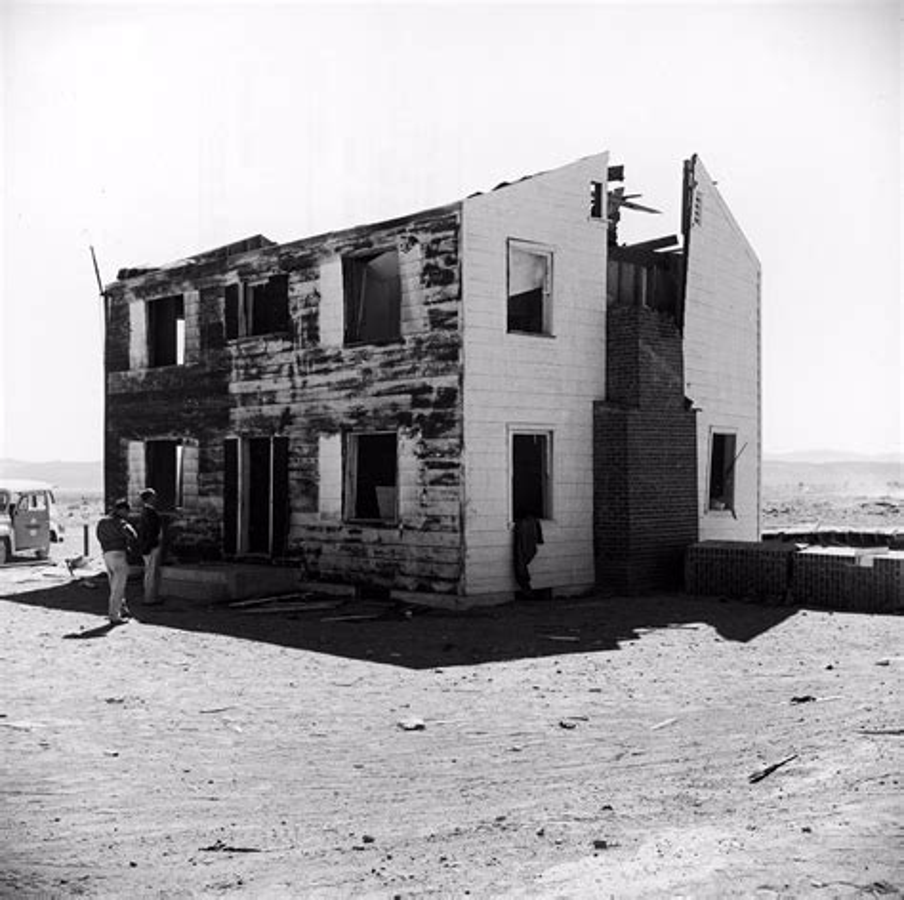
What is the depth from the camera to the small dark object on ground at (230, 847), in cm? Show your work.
Opposite edges: (202, 846), (261, 850)
True size across the view ≈ 33.1 cm
Apparent size = √((261 − 202)² + (850 − 846)²) = 59 px
Focal length ≈ 1050 px
Distance = focal length × true size ÷ apparent size = 1050 × 33.1 ÷ 59 = 589.1 cm
